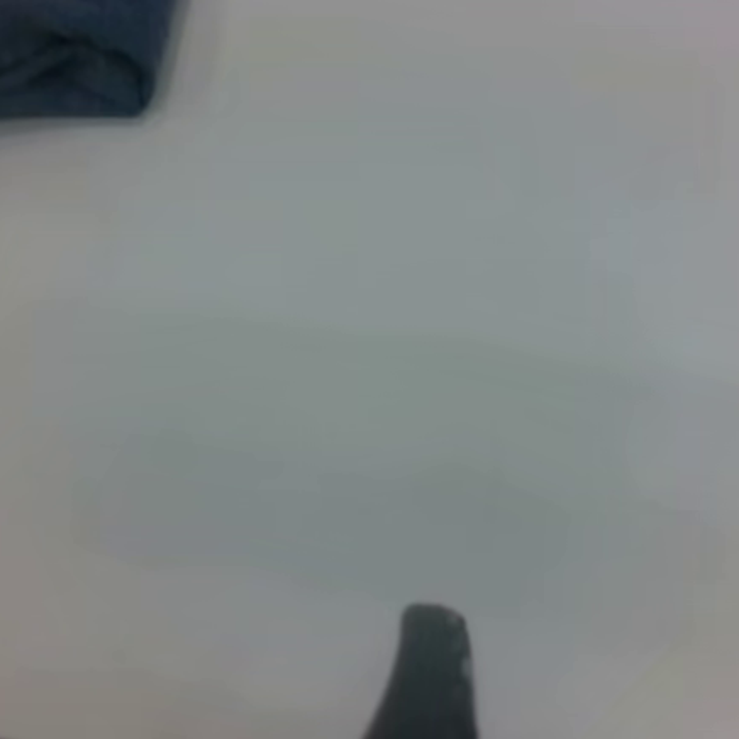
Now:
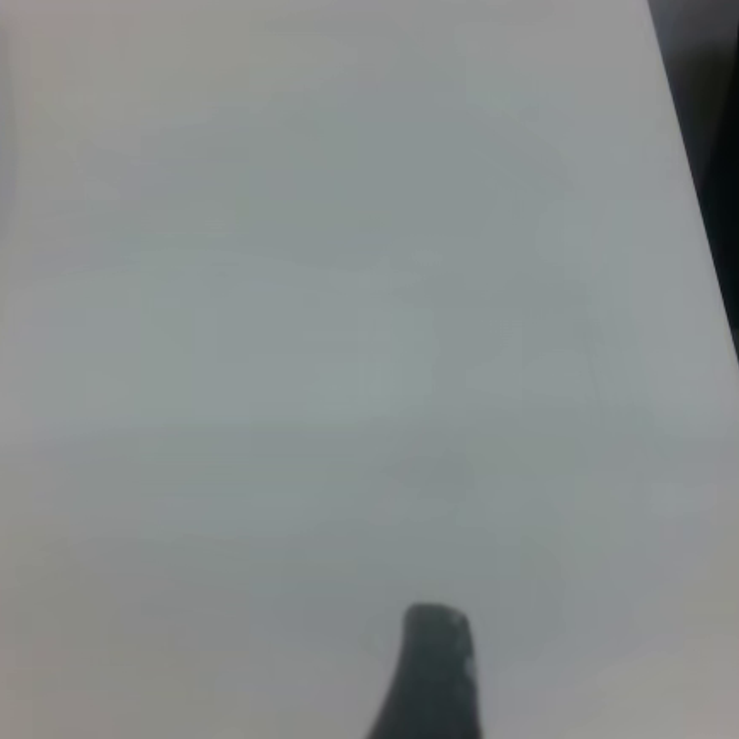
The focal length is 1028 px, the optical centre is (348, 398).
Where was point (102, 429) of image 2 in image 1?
[261, 325]
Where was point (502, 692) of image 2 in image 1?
[612, 666]
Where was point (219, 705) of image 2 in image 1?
[330, 615]
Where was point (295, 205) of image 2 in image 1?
[490, 135]
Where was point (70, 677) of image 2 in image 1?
[193, 556]
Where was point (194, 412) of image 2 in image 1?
[352, 326]
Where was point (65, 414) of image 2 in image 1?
[228, 303]
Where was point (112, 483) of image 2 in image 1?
[262, 380]
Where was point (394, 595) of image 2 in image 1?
[519, 548]
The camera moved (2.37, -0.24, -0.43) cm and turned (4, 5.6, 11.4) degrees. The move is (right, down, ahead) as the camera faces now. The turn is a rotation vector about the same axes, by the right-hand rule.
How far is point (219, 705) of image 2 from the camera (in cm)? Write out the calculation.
In image 1: (330, 615)
Lens distortion: small
Corrected for the turn = (330, 615) rotated by (-4, -5.6, -11.4) degrees = (280, 701)
Shift in x = 280 - 219 = 61 px
Pixels from centre = 280 - 348 = -68 px
Depth = (focal length × move right - pixels from centre × move ahead) / shift = (1028 × 2.37 - (-68) × (-0.43)) / 61 = (2436.36 - 29.24) / 61 = 2407.12 / 61 = 39.5 cm
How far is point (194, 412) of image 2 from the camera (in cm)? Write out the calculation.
In image 1: (352, 326)
Lens distortion: small
Corrected for the turn = (352, 326) rotated by (-4, -5.6, -11.4) degrees = (245, 408)
Shift in x = 245 - 194 = 51 px
Pixels from centre = 245 - 348 = -103 px
Depth = (focal length × move right - pixels from centre × move ahead) / shift = (1028 × 2.37 - (-103) × (-0.43)) / 51 = (2436.36 - 44.29) / 51 = 2392.07 / 51 = 46.9 cm
